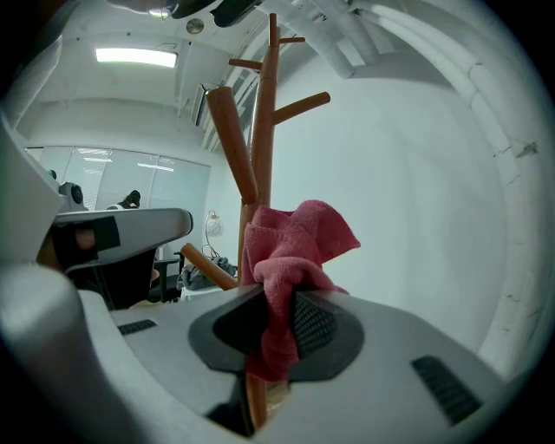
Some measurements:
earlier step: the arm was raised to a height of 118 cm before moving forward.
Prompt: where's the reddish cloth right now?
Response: it's between the gripper's fingers, in front of the wooden coat rack.

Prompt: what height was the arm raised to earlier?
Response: it was raised to 118 cm.

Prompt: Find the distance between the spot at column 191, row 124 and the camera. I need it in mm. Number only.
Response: 1412

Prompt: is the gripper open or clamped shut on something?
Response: it's closed on a piece of reddish fabric.

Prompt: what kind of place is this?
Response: an indoor office-like room with white walls

